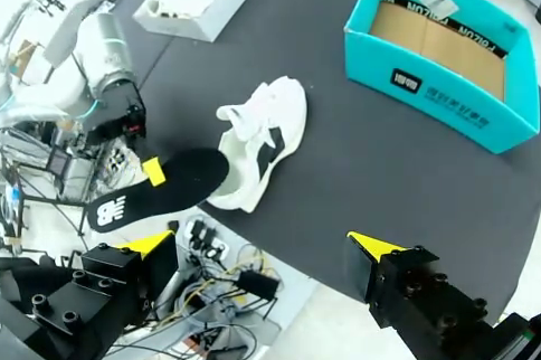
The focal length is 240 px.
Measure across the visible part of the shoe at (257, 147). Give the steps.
Actual size ≈ 25.0 cm
Endpoints: (251, 212), (264, 84)
Size in pixels = √((264 − 251)² + (212 − 84)²) = 129 px
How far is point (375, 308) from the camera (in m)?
0.075
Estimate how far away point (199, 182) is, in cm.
37.3
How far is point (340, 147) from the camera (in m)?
0.449
